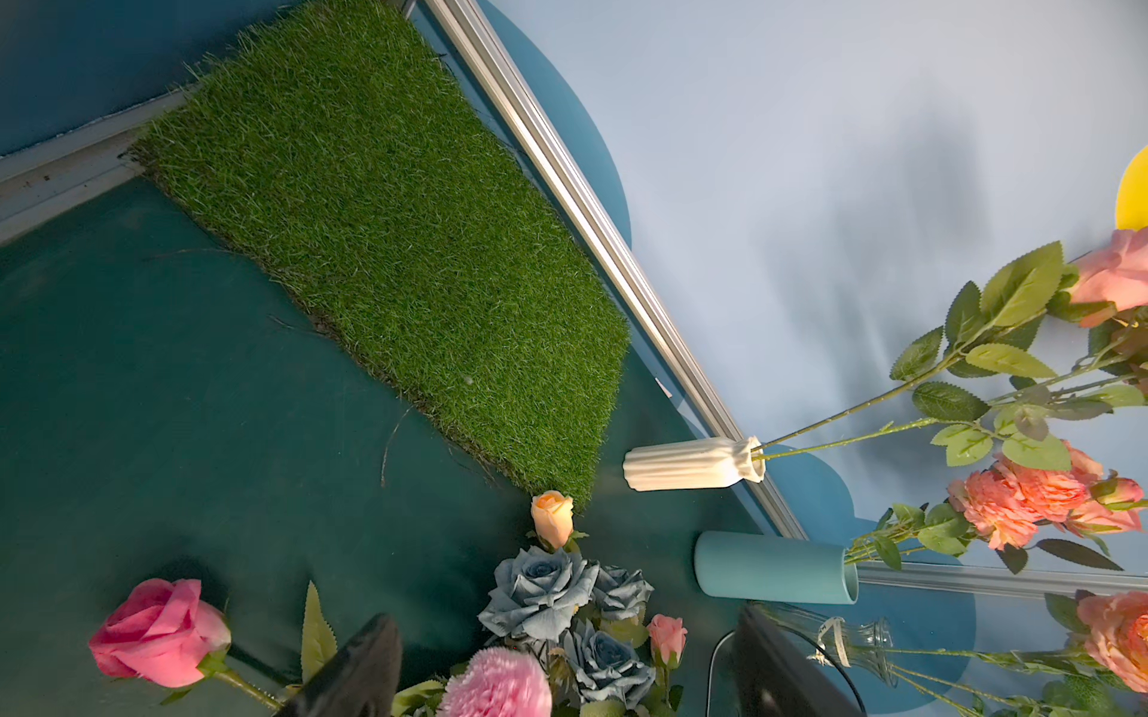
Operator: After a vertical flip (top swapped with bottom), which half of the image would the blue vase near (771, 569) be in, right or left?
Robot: right
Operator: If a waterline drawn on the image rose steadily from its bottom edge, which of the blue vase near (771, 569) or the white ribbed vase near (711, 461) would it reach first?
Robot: the blue vase
